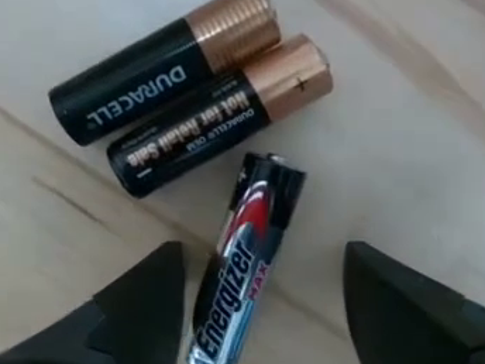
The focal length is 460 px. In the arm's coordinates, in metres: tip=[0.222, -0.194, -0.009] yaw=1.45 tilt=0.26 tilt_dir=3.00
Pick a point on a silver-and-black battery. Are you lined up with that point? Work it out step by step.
Silver-and-black battery: pixel (240, 274)
Where the gripper would land: (263, 261)
Offset right in the image ≈ -0.006 m
Offset up in the image ≈ 0.000 m
Image right, in the arm's axes = (cos(yaw), sin(yaw)) = (cos(1.45), sin(1.45)) = (0.121, 0.993)
Image up, in the arm's axes = (-sin(yaw), cos(yaw)) = (-0.993, 0.121)
Move = offset right × image right + offset up × image up = -0.006 × (0.121, 0.993) + 0.000 × (-0.993, 0.121) = (-0.001, -0.006) m
Goal = tip + move = (0.222, -0.194) + (-0.001, -0.006) = (0.221, -0.200) m
Distance to move = √((-0.001)² + (-0.006)²) = 0.006 m
Lined up (within 0.02 m)? 0.006 < 0.02, so yes
